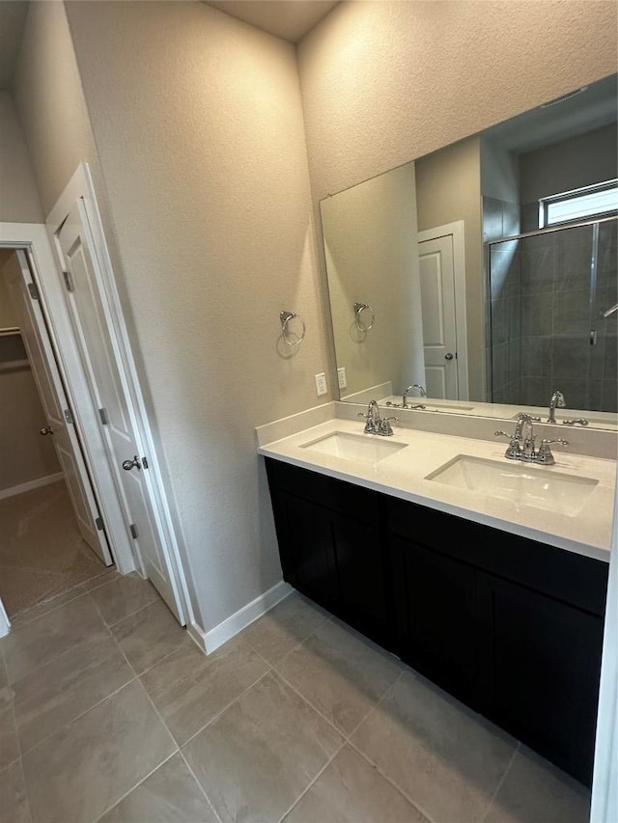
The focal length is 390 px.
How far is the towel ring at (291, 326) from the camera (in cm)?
188.3
